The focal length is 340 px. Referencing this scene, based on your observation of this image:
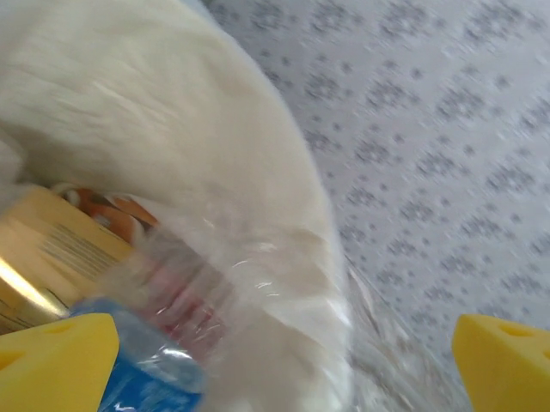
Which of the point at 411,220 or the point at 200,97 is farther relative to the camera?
the point at 411,220

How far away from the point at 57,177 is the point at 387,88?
0.377 m

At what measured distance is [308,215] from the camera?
0.585ft

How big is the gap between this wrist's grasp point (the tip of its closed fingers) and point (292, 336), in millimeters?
71

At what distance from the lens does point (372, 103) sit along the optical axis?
1.446 ft

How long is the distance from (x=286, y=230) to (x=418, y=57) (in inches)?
12.27

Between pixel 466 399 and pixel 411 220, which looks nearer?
pixel 411 220

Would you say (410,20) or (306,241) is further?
(410,20)

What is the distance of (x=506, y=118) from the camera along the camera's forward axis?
1.227 feet

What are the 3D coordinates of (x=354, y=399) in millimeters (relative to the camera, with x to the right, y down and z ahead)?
(120, 307, 532)

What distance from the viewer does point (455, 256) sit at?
0.524 metres

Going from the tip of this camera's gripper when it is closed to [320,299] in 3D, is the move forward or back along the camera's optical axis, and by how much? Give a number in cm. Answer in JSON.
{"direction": "forward", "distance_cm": 6.9}

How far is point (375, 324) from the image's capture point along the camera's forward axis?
0.614 meters

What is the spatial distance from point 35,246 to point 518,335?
183 millimetres

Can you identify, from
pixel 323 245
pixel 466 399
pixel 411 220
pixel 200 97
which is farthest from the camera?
pixel 466 399

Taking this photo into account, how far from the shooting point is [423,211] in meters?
0.503

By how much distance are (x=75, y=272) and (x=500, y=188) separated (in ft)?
1.529

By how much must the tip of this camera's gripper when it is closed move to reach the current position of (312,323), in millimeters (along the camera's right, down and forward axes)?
(14, 19, 64)

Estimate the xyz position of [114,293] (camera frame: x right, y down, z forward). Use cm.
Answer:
(-8.3, 4.4, 16.9)

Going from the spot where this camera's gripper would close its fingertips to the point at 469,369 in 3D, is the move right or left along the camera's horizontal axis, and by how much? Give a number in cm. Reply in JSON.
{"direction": "right", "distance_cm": 4.8}

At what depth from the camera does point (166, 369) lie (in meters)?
0.148

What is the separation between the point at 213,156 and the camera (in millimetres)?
212

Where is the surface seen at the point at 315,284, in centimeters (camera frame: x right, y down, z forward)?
(1.8, 3.8, 16.6)

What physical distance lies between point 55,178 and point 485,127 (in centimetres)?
46.1

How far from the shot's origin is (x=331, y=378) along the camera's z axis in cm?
15.0

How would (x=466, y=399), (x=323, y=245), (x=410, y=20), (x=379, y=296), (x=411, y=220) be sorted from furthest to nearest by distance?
1. (x=466, y=399)
2. (x=379, y=296)
3. (x=411, y=220)
4. (x=410, y=20)
5. (x=323, y=245)

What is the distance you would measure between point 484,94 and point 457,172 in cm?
10.6
